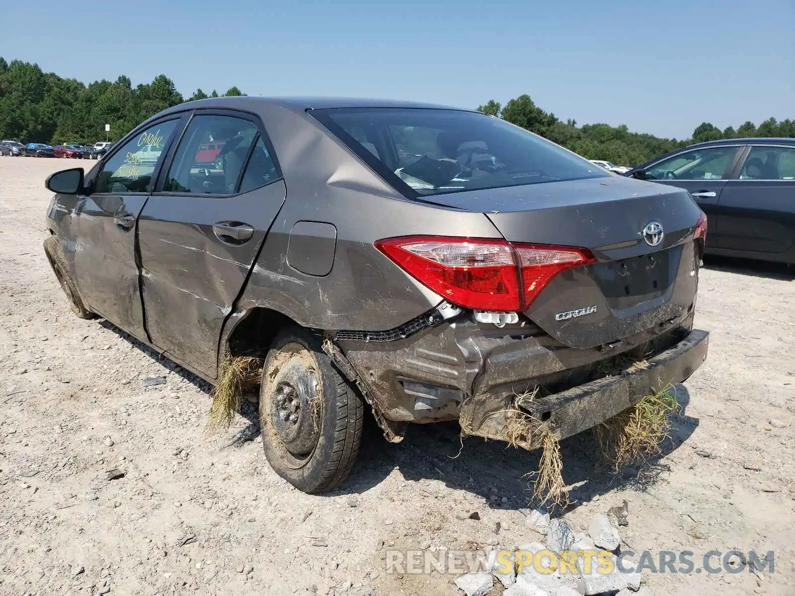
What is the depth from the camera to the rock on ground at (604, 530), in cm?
252.9
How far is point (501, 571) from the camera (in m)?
2.385
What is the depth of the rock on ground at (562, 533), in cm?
252.7
